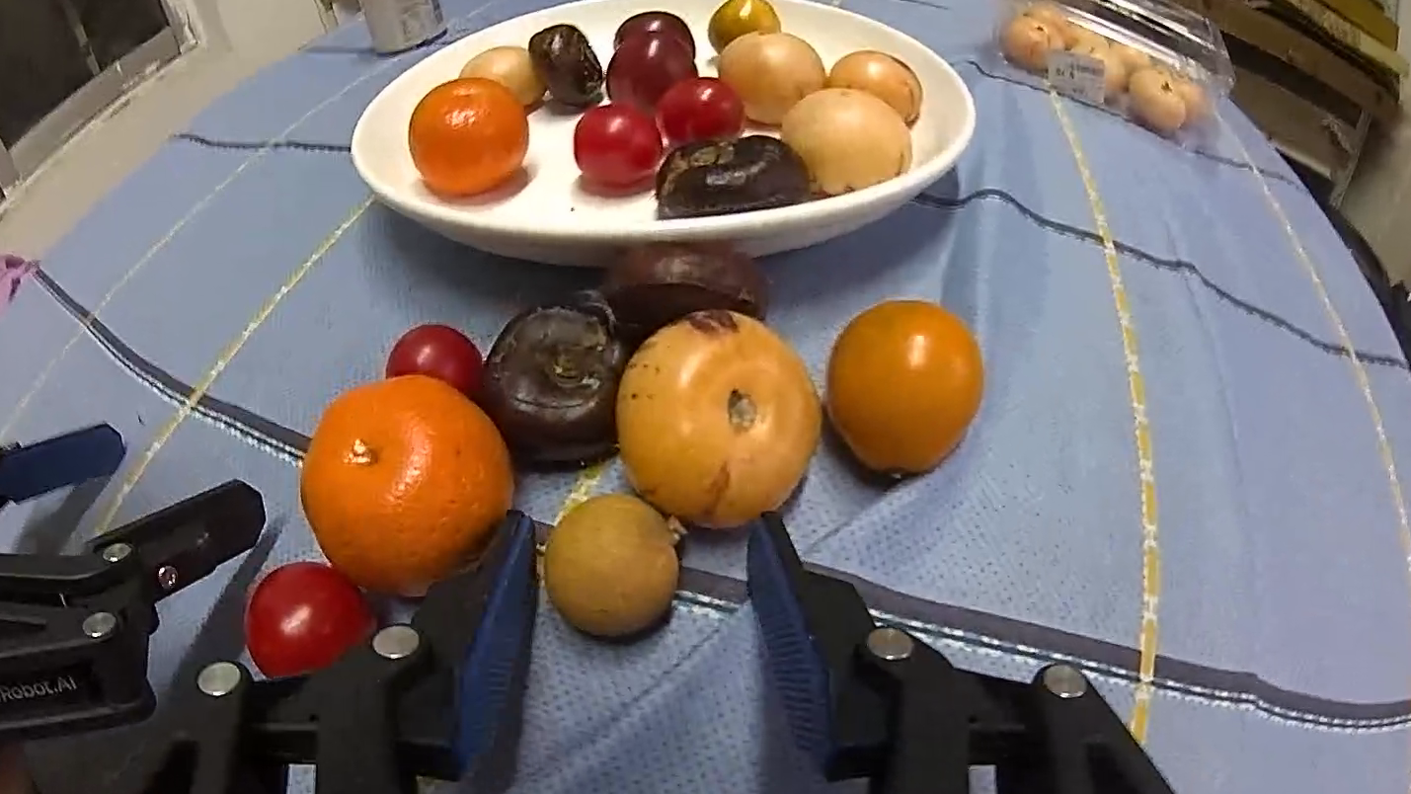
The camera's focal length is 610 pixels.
**Question:** For the log: distance between the mandarin seen at (x=407, y=484) and the small tan fruit seen at (x=614, y=565) in cm? Answer in a sentence.
**Answer:** The vector from the mandarin seen at (x=407, y=484) to the small tan fruit seen at (x=614, y=565) has a length of 4.2 centimetres.

**Question:** Let me know whether the small tan fruit seen at (x=614, y=565) exceeds 1 centimetre in width. Answer yes or no.
**Answer:** Yes.

**Question:** What distance is the small tan fruit seen at (x=614, y=565) from the camera at in cm? Answer in a sentence.
**Answer:** Along the camera's viewing axis, the small tan fruit seen at (x=614, y=565) is 10.8 centimetres out.

**Question:** how far is the big yellow fruit seen at (x=718, y=420) from the white oval plate seen at (x=550, y=232) in real life
(in cm) Answer in a sentence.
**Answer:** The distance from the white oval plate seen at (x=550, y=232) to the big yellow fruit seen at (x=718, y=420) is 6.8 centimetres.

